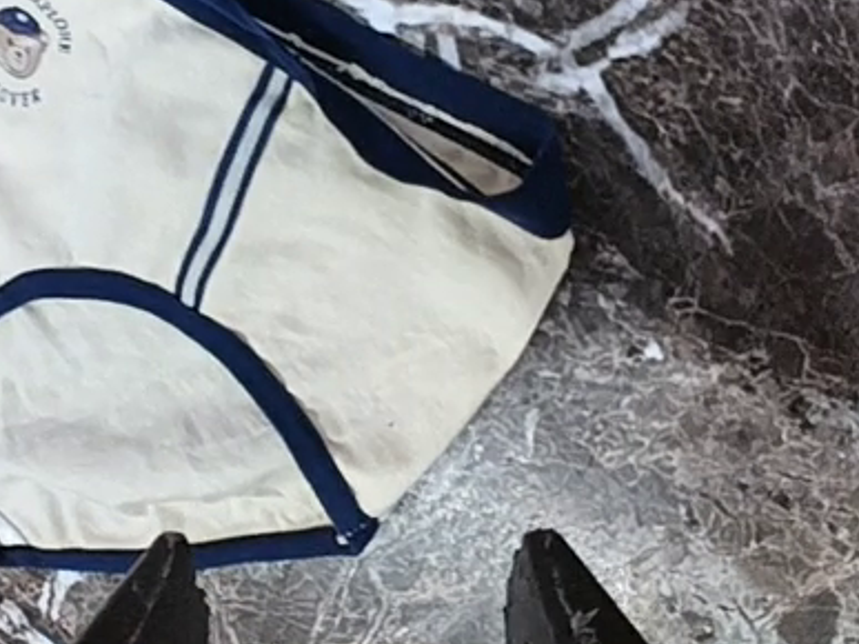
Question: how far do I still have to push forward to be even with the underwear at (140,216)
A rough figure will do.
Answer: 11 centimeters

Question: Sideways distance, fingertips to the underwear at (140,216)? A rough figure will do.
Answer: left: 6 centimeters

